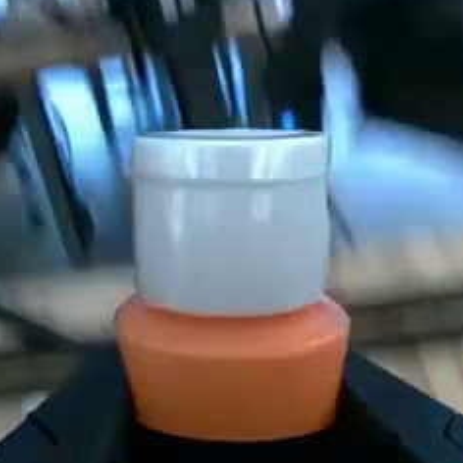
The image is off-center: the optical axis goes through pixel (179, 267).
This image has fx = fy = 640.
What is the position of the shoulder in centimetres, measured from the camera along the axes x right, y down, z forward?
(0.7, 1.4, 7.6)
